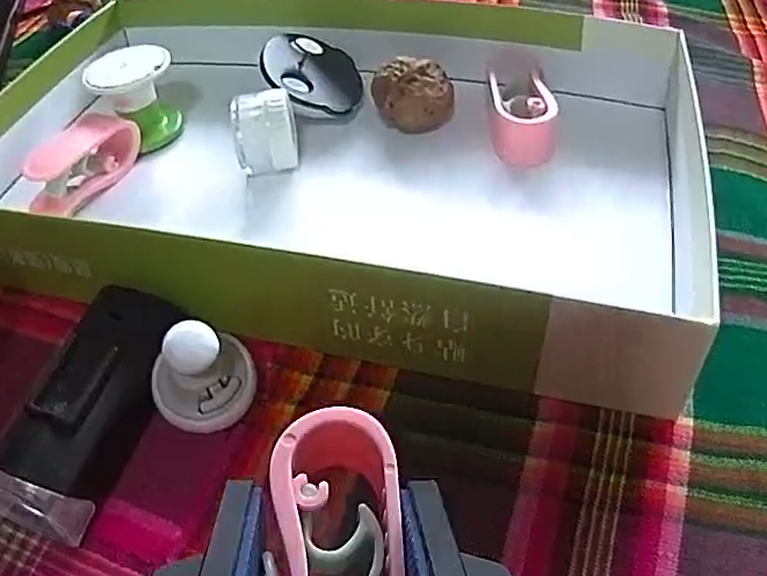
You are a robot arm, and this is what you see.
From the middle of the image, which direction, left or right, should a sideways sweep go so that it meets the white knob seen at <188, 350> on its way to the border?
left
After releasing the white knob seen at <188, 350>, which way in the camera image should the wrist move to get to the walnut seen at <414, 93>, right or left?
right
Would the white knob seen at <188, 350> need a longer hook than the walnut seen at <414, 93> to pull it in to the camera?
no
Would the walnut seen at <414, 93> lead if the white knob seen at <188, 350> and the walnut seen at <414, 93> got reeled in toward the camera together?
no
